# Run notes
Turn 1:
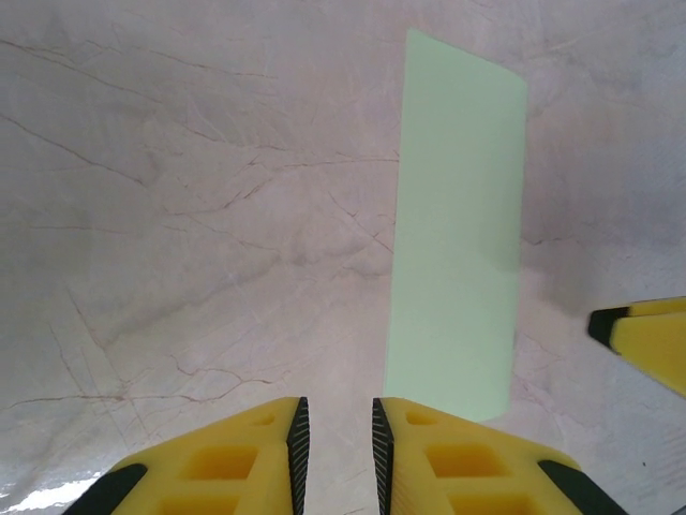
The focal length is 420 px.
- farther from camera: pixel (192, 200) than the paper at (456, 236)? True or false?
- false
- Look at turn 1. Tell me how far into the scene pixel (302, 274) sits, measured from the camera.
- about 6.6 inches
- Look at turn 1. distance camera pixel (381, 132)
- about 7.4 inches
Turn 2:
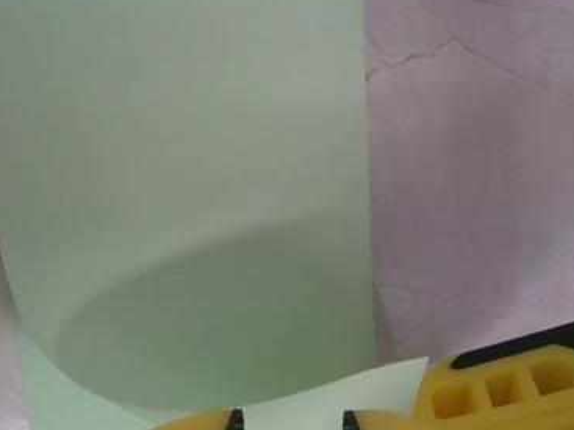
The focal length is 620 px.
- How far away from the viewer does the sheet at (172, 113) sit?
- about 5.3 inches
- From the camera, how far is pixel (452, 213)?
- about 8.2 inches
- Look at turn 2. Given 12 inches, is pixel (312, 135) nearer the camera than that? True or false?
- true
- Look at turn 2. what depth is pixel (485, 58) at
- about 8.3 inches
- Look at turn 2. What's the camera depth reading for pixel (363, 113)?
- about 6.9 inches
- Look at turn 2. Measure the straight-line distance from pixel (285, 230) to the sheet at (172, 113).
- about 1.7 inches
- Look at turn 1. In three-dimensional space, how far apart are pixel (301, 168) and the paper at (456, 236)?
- about 3.8 inches
